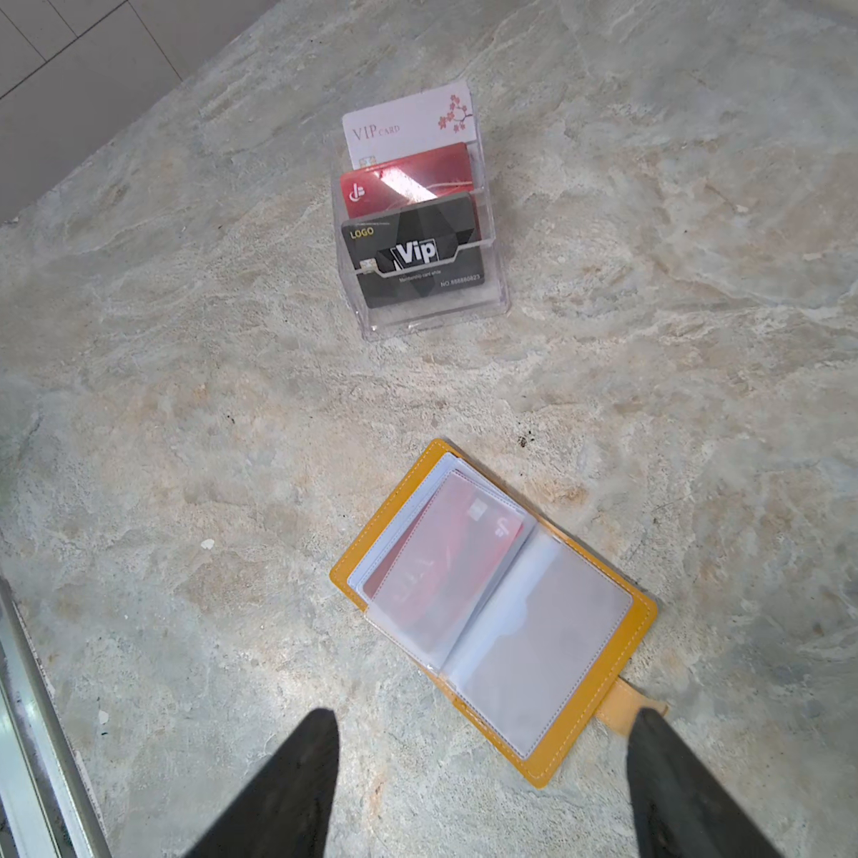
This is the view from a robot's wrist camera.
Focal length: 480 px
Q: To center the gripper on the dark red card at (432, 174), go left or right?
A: left
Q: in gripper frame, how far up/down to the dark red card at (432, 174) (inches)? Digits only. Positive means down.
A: -4.1
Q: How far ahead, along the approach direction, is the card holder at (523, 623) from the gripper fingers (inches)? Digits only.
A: 5.3
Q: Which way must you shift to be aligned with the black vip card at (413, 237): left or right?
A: left
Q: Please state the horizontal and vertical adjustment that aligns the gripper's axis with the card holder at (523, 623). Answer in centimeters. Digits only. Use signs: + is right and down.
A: 2.9, 10.3
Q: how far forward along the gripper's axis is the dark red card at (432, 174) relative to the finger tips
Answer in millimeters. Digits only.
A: 295
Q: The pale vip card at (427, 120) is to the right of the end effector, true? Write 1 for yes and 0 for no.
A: 0
